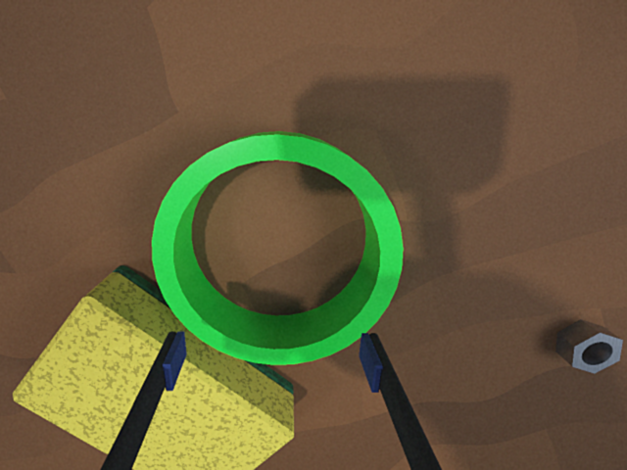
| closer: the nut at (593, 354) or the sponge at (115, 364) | sponge |
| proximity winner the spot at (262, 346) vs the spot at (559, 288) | spot at (262, 346) |
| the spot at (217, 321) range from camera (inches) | 5 |
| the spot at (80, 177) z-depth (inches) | 5 |
